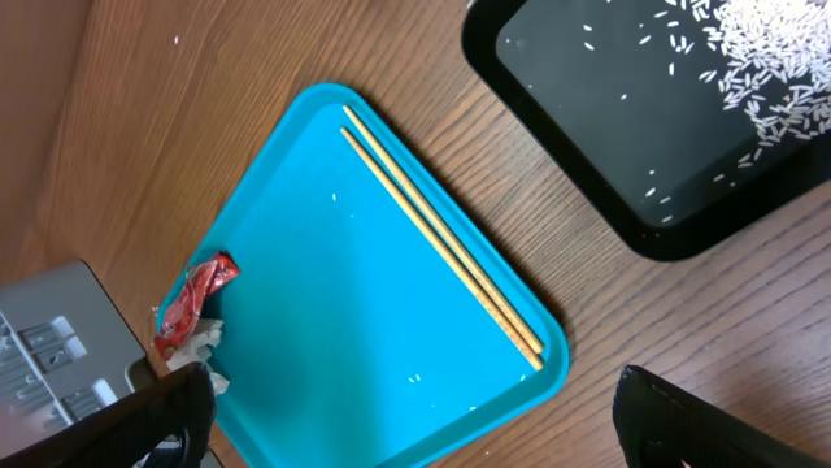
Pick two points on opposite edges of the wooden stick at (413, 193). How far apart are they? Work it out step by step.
Physical size ≈ 24.3 cm
Edges: (343, 106), (541, 351)
Size in the image = √((541 - 343)² + (351 - 106)²) = 315 px
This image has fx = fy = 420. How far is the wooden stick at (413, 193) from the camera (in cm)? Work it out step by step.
Distance from the camera = focal length · physical size / size in the image = 420 · 24.3 / 315 = 32.4 cm
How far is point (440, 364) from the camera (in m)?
0.359
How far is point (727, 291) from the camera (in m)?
0.257
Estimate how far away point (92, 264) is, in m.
0.571
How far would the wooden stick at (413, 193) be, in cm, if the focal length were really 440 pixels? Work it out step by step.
Distance from the camera = focal length · physical size / size in the image = 440 · 24.3 / 315 = 33.9 cm
